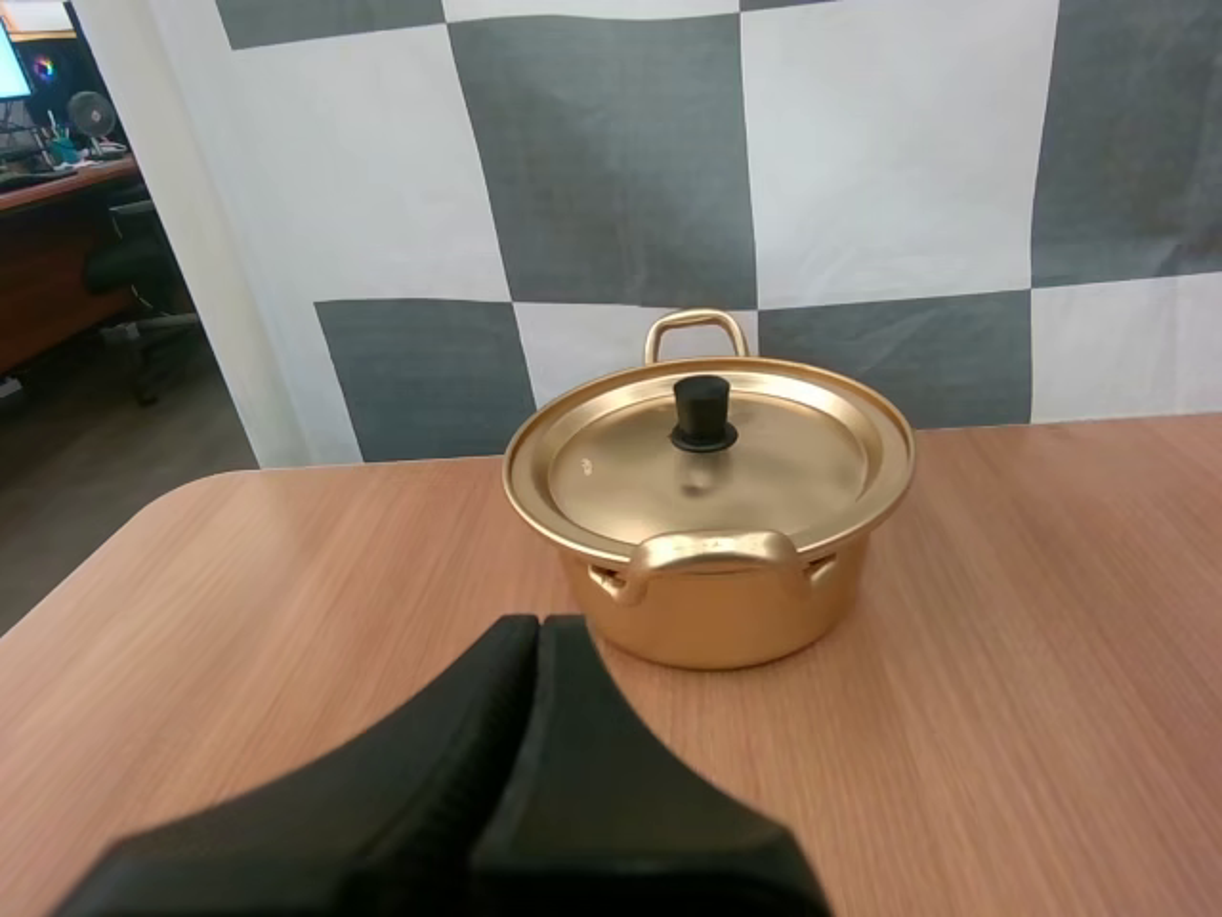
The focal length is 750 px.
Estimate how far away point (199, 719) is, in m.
0.305
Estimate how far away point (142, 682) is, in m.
0.329
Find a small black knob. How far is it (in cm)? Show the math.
Pixel: (701, 413)
Endpoints: (704, 375), (704, 453)
Size in the image = 453 - 375 = 78 px
Physical size: about 3.2 cm
Distance = focal length * physical size / size in the image = 750 * 3.2 / 78 = 30.8 cm
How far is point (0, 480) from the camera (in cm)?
228.6
